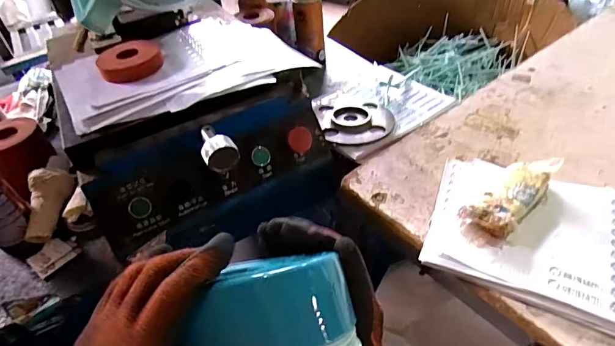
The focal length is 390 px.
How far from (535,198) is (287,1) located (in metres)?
0.735

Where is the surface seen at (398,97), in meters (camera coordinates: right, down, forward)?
(0.181, -0.150, 0.779)

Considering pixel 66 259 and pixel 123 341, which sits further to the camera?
pixel 66 259

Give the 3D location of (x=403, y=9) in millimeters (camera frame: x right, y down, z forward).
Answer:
(303, -518, 1243)

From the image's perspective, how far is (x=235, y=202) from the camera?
59.2 cm

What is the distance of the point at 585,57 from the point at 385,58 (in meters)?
0.652

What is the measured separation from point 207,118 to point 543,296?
47.4cm

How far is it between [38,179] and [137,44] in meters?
0.269

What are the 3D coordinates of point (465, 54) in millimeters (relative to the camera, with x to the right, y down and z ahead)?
(491, -367, 1219)

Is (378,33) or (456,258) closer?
(456,258)

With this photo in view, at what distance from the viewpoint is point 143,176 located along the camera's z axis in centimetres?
54.9

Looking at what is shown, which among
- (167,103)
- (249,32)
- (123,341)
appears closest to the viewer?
(123,341)

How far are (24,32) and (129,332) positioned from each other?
2130 millimetres

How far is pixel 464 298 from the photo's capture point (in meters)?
0.486

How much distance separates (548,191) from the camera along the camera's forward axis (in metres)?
0.544

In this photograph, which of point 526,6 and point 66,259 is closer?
point 66,259

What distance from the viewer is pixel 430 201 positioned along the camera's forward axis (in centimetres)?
55.5

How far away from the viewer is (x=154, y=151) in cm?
54.7

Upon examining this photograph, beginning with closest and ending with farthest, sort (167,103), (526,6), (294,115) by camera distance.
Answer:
(167,103)
(294,115)
(526,6)

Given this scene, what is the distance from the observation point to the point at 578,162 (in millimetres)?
604

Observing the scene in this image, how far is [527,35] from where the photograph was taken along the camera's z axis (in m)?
1.184

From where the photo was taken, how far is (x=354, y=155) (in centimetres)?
64.8

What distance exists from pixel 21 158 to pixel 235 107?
387 millimetres
